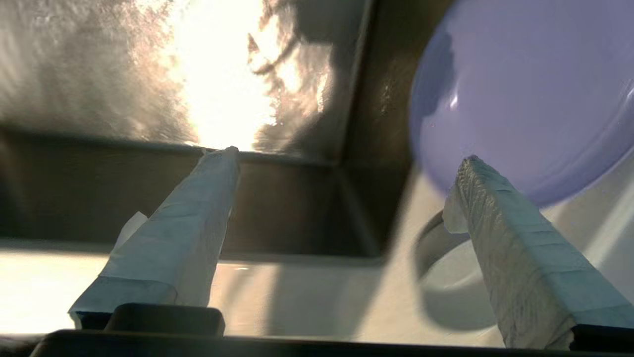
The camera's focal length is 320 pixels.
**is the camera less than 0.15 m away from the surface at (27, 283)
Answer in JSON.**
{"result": false}

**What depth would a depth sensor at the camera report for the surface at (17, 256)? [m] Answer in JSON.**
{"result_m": 0.266}

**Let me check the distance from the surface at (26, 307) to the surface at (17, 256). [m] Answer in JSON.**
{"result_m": 0.052}

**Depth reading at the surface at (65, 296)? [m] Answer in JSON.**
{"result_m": 0.285}

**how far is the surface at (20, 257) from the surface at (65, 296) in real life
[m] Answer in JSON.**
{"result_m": 0.049}

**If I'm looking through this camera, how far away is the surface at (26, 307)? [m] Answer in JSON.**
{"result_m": 0.283}

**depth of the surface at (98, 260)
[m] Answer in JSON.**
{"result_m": 0.277}

